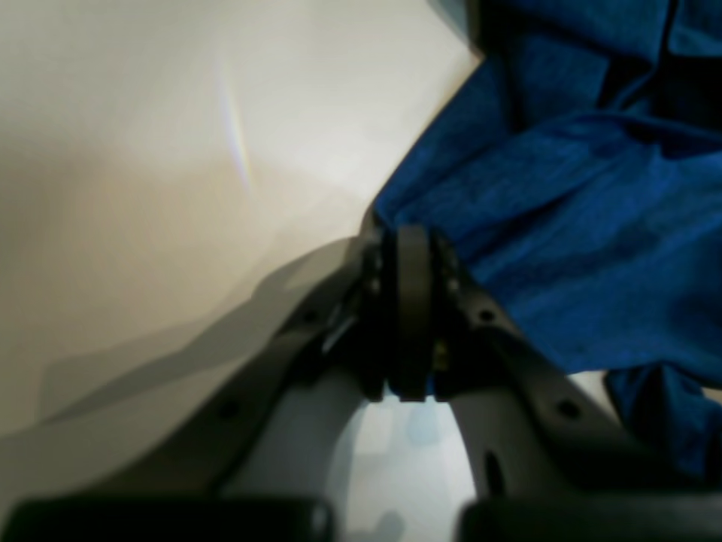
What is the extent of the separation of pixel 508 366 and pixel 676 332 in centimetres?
16.4

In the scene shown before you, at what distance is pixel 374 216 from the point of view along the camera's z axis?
13.8cm

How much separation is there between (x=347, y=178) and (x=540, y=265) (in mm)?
83

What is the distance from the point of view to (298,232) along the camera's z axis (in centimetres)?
12.9

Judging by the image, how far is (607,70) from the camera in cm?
16.0

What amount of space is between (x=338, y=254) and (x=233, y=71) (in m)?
0.061

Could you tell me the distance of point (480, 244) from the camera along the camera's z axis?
0.148 meters

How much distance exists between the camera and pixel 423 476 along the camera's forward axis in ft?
0.464

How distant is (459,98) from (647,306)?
124mm

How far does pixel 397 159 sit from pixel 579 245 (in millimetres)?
84

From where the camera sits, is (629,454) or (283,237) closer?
(629,454)

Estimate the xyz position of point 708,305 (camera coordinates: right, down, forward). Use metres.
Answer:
(0.169, 0.017, 0.181)

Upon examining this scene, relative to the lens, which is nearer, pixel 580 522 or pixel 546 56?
pixel 580 522

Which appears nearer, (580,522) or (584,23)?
(580,522)

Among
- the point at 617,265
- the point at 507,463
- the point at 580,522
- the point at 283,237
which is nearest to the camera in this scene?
the point at 580,522

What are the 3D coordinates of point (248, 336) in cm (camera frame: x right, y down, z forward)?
(-3.2, 1.9, 12.3)

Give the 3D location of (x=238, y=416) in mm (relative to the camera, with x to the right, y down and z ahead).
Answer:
(-18, 22, 63)

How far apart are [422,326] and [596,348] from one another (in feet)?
0.358

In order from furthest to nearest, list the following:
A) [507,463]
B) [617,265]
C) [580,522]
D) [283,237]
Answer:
[617,265] > [283,237] > [507,463] > [580,522]

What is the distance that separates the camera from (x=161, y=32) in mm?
118

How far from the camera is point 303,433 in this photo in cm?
7.4

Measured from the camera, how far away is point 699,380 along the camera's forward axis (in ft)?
0.590

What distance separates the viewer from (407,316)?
9.8 cm
